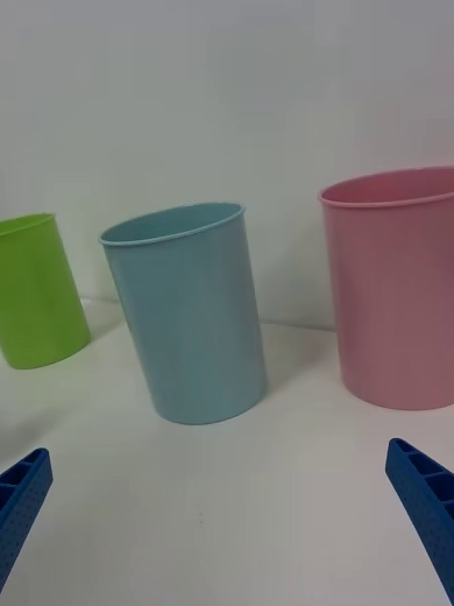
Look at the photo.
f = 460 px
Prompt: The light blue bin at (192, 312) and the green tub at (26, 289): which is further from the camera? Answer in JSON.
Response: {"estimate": "green tub"}

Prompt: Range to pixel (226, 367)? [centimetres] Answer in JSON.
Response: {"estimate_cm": 48.9}

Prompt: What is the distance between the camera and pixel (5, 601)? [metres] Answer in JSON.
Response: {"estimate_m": 0.354}

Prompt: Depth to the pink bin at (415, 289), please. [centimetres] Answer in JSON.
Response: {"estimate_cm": 39.5}

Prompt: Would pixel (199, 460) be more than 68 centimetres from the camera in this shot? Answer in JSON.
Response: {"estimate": false}

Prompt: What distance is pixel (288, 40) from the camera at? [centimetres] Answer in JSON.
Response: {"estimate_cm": 49.9}

